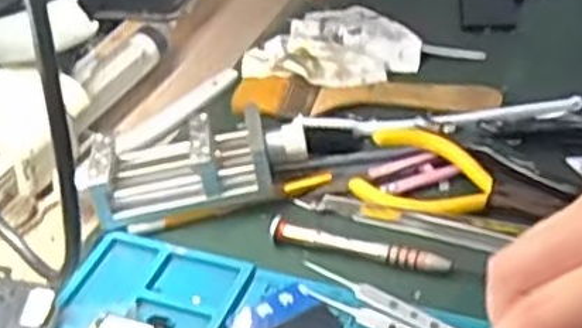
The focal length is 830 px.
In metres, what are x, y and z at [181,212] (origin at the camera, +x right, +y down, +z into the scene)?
(-0.060, 0.027, 0.457)

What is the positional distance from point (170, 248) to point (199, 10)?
22.7 centimetres

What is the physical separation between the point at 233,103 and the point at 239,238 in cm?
12.1

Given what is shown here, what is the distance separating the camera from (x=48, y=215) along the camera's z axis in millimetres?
483

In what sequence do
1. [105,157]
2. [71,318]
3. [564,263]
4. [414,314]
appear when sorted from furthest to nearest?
[105,157] → [71,318] → [414,314] → [564,263]

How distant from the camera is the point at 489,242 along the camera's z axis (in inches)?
16.56

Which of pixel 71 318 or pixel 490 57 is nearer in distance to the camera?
pixel 71 318

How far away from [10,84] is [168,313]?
19.7 centimetres

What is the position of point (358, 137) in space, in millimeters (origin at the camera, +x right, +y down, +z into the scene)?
(40, -15, 494)

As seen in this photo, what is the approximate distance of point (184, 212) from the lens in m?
0.457

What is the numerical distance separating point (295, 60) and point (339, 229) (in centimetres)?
15.3

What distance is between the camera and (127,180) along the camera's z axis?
0.465m

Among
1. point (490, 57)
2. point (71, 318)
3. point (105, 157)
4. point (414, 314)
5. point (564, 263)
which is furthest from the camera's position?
point (490, 57)

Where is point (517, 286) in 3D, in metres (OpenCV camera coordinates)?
(0.091, 0.049, 0.332)

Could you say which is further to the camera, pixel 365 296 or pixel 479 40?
pixel 479 40

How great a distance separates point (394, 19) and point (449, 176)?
0.534ft

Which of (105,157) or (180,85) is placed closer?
(105,157)

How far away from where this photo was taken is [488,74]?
0.542 metres

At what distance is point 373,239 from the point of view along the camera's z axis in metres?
0.430

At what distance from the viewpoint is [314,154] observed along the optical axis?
1.592 feet

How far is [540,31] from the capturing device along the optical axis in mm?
565

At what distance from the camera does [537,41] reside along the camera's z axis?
0.559 meters

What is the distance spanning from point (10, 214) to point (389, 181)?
216mm
